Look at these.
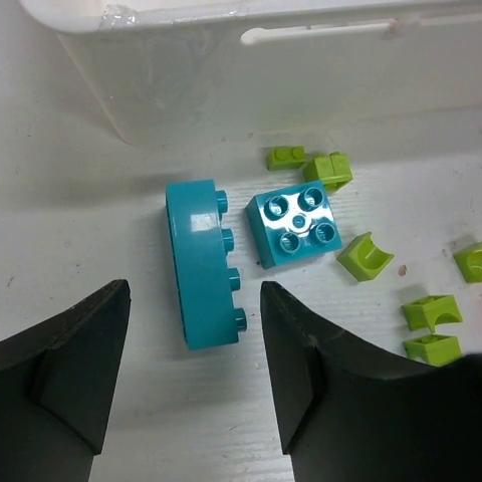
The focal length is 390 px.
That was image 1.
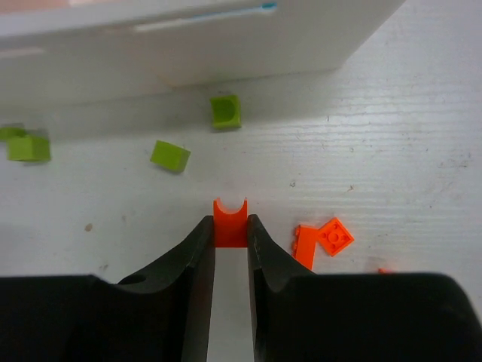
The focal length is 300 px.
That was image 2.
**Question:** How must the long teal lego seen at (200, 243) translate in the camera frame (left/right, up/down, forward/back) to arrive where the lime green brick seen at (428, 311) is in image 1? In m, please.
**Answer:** 0.098 metres right, 0.030 metres down and 0.021 metres forward

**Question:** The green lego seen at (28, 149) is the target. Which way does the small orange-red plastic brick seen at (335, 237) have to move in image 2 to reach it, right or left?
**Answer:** left

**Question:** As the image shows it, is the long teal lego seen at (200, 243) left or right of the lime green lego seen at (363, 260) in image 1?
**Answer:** left

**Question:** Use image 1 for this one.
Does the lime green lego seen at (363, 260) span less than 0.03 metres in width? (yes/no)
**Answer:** yes

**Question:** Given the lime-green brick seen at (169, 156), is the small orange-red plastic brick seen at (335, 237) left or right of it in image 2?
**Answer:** right

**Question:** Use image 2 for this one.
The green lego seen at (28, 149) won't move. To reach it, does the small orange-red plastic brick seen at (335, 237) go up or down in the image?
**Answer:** up

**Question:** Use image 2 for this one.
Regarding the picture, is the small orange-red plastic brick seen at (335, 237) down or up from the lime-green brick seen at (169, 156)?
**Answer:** down

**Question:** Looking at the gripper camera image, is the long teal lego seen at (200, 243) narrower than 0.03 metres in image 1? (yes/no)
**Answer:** yes

